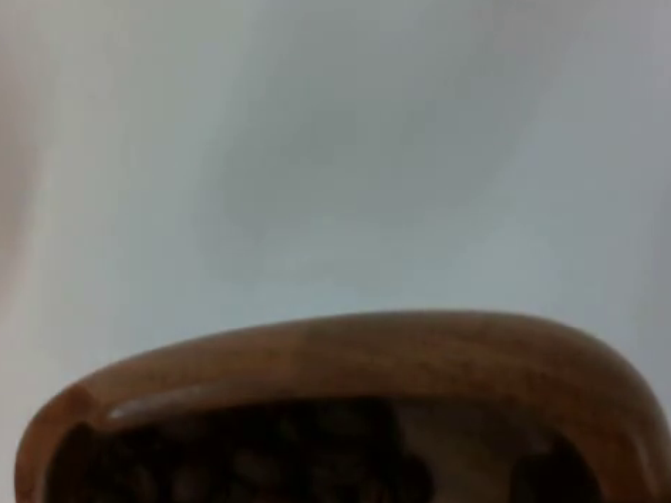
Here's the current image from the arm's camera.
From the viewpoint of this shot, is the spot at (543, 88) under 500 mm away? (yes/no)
yes

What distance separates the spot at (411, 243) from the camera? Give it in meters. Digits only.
0.306

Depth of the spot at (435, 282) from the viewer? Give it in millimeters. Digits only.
306

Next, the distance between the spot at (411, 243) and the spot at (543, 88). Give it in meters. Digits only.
0.068

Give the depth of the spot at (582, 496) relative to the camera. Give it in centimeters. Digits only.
10.3

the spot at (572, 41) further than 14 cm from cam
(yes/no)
yes

